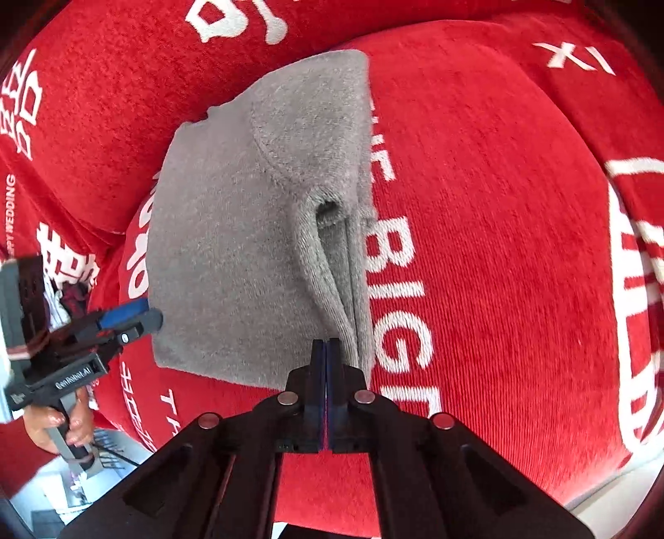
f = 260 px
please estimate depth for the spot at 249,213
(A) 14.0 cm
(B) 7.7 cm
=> (A) 14.0 cm
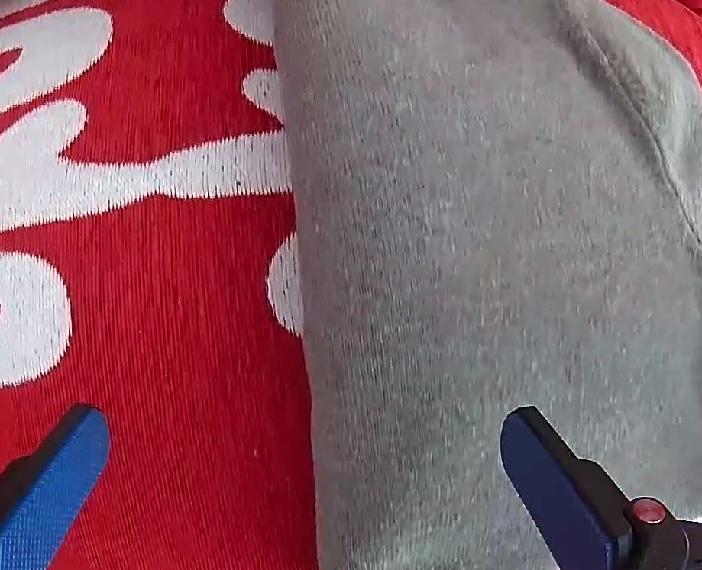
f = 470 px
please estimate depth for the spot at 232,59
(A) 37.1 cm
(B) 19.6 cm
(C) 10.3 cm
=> (B) 19.6 cm
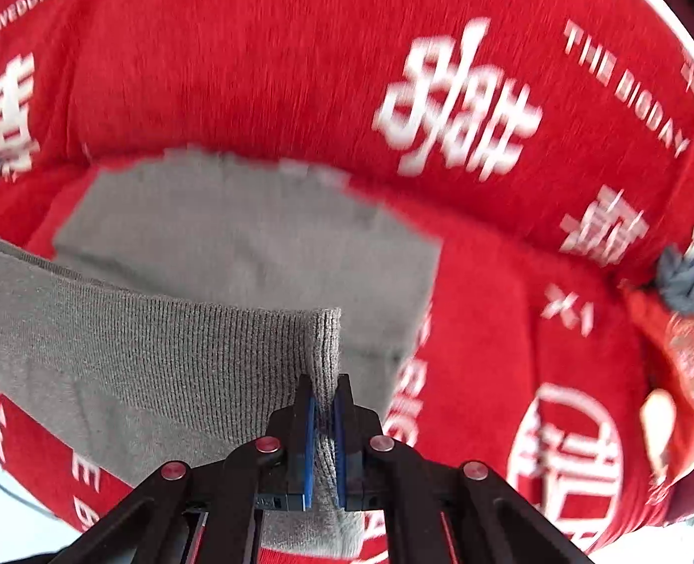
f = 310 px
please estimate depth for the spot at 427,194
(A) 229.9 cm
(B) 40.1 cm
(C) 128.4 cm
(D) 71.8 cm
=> (B) 40.1 cm
